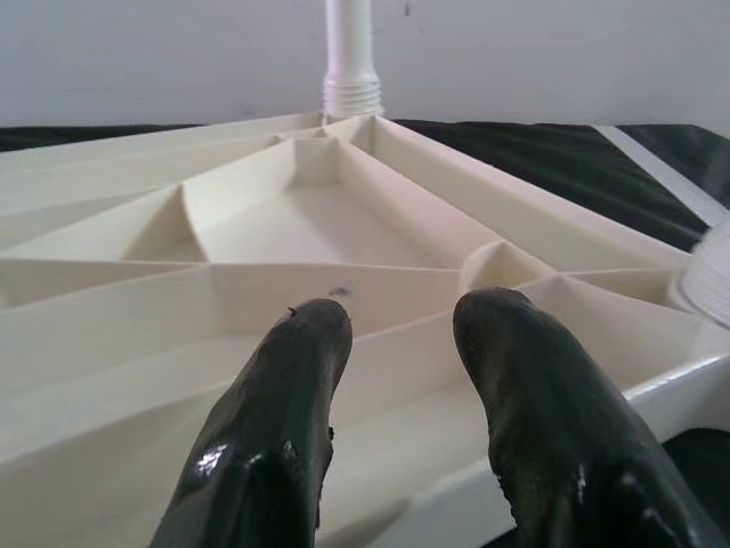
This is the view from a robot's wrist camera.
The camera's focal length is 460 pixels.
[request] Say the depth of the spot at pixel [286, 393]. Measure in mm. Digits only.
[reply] 65
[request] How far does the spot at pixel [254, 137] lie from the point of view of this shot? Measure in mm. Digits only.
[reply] 305
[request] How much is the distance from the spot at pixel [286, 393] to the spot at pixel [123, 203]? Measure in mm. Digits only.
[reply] 207
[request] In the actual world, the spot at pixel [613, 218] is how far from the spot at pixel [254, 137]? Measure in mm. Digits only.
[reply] 239
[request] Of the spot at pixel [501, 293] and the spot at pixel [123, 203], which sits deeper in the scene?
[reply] spot at pixel [123, 203]
